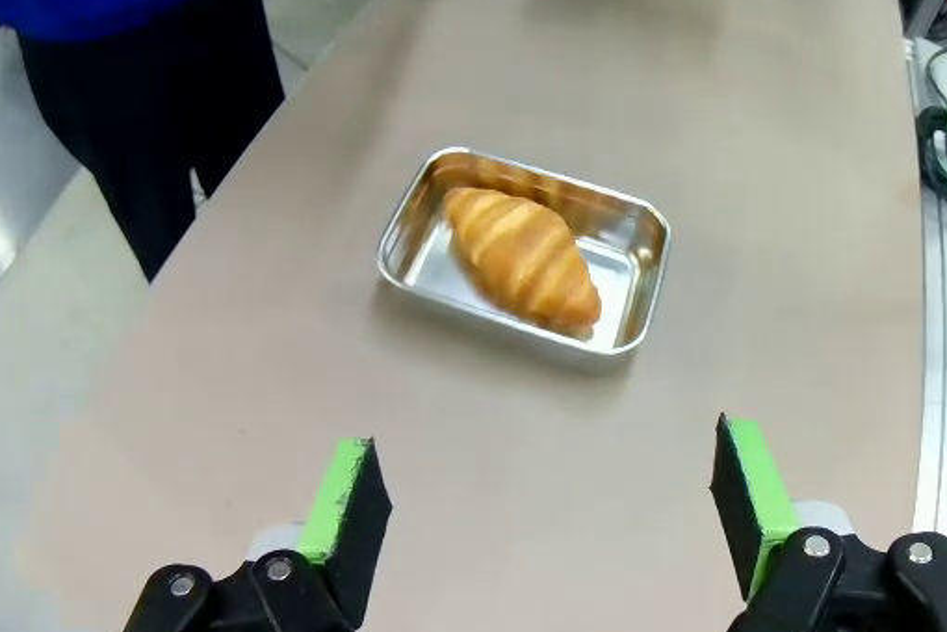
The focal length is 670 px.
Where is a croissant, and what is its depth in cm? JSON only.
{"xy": [517, 244], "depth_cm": 46.6}
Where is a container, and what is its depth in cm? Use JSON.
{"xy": [622, 235], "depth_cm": 50.9}
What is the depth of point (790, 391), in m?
0.468
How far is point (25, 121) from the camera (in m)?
1.691
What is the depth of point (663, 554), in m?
0.396
